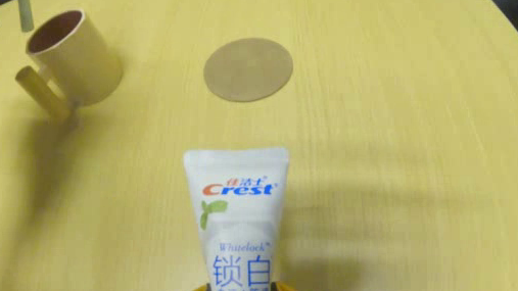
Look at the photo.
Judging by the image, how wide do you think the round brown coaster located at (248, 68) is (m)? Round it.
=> 0.09
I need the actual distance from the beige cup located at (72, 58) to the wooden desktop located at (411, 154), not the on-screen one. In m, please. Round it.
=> 0.34
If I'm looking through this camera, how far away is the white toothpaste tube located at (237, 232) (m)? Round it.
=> 0.14
